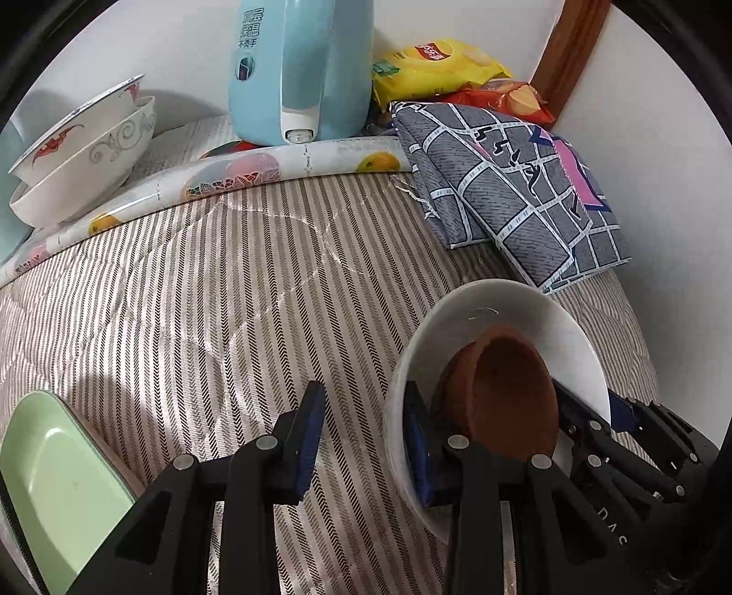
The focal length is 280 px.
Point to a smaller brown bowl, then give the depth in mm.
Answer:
[508, 389], 119 mm

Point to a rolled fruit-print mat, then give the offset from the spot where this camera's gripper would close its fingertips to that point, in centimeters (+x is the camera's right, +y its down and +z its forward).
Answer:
(220, 179), offset (-10.9, -14.2, 4.7)

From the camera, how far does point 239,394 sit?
136 mm

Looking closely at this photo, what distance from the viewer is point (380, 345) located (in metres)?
0.161

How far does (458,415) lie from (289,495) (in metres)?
0.077

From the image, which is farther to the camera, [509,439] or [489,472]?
[509,439]

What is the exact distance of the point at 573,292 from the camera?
0.700 feet

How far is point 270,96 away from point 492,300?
226 millimetres

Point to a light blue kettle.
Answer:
(298, 69)

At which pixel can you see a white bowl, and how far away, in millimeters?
(513, 307), 124 millimeters

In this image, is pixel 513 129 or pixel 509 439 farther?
pixel 513 129

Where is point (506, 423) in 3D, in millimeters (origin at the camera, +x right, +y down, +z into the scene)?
(69, 50, 114)

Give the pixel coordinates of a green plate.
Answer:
(51,494)

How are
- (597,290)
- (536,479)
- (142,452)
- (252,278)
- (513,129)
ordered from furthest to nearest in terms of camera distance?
(597,290), (513,129), (252,278), (142,452), (536,479)

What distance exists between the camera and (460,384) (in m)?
0.111

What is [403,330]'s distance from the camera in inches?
6.58

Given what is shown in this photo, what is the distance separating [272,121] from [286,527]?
11.42 inches

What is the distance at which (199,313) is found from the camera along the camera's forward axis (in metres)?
0.152

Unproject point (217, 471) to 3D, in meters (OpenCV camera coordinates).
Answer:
(-0.039, 0.041, 0.060)

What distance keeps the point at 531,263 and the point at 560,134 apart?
454mm

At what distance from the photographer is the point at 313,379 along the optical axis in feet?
0.478

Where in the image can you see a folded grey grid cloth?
(513, 183)

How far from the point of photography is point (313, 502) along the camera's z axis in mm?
118
